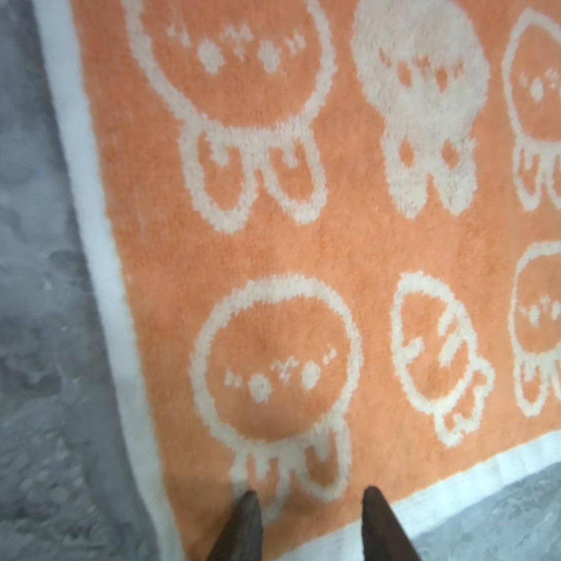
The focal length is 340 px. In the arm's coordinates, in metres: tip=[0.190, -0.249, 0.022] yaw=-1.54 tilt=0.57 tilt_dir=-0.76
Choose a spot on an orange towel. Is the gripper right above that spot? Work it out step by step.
Orange towel: pixel (373, 186)
Going straight down, the gripper lands at: (295, 493)
Gap right in the image ≈ 0.025 m
Gap up in the image ≈ 0.086 m
Image right, in the arm's axes = (cos(yaw), sin(yaw)) = (cos(-1.54), sin(-1.54)) = (0.031, -1.000)
Image up, in the arm's axes = (-sin(yaw), cos(yaw)) = (1.000, 0.031)
Move = gap right × image right + gap up × image up = 0.025 × (0.031, -1.000) + 0.086 × (1.000, 0.031) = (0.087, -0.022) m
Target = tip + move = (0.190, -0.249) + (0.087, -0.022) = (0.277, -0.271) m
Distance to move = √(0.087² + (-0.022)²) = 0.090 m
Lined up (within 0.02 m)? 0.090 ≥ 0.02, so no
